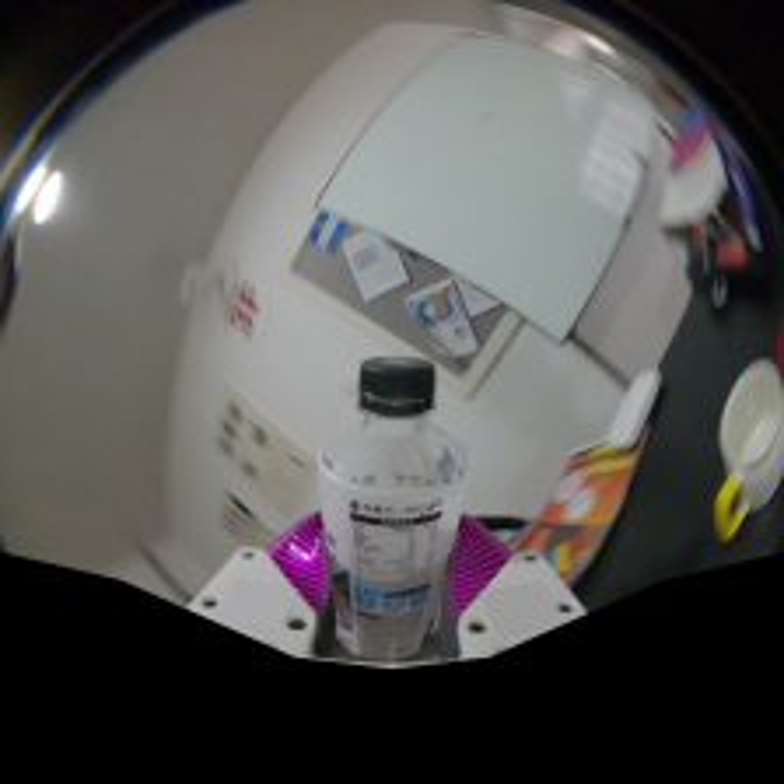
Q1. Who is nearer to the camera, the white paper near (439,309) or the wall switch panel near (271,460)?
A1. the white paper

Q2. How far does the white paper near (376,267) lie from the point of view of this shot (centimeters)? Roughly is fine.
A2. roughly 121cm

